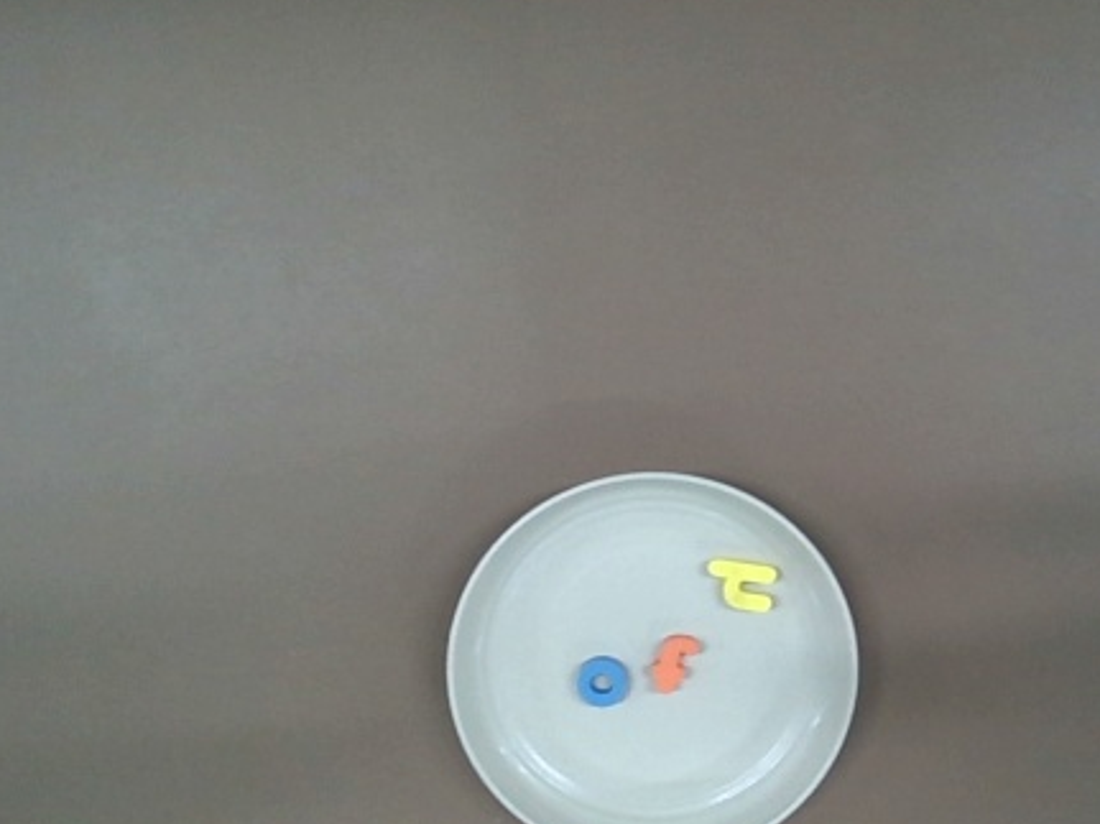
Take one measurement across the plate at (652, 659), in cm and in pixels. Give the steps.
Actual size ≈ 19.8 cm
Opposite edges: (447, 668), (856, 668)
Apparent size = 856 − 447 = 409 px
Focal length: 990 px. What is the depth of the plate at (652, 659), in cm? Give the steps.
Distance from the camera = focal length × actual size ÷ apparent size = 990 × 19.8 ÷ 409 = 47.9 cm
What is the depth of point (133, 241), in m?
0.461
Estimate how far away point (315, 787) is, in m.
0.511
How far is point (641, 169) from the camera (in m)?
0.458
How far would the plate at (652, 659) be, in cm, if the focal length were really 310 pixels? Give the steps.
Distance from the camera = focal length × actual size ÷ apparent size = 310 × 19.8 ÷ 409 = 15.0 cm
